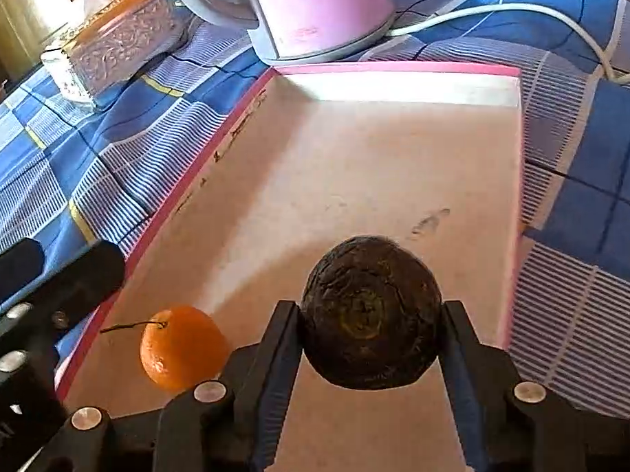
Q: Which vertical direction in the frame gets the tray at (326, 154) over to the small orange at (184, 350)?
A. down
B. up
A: A
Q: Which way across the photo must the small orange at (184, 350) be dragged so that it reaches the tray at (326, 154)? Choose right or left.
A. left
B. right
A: B
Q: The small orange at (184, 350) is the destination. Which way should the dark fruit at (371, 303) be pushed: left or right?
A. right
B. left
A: B
